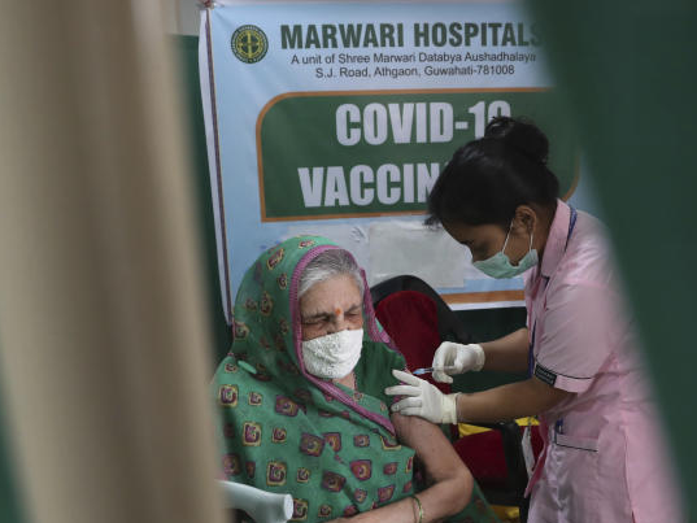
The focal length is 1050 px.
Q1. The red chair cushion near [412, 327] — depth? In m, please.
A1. 2.551

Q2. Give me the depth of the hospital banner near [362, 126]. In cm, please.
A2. 294.2

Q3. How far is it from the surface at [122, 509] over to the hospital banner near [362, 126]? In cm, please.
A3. 234.7

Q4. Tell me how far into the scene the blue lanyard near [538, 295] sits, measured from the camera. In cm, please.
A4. 186.2

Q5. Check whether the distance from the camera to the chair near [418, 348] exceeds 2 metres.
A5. Yes

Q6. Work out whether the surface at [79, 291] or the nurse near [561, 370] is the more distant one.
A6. nurse near [561, 370]

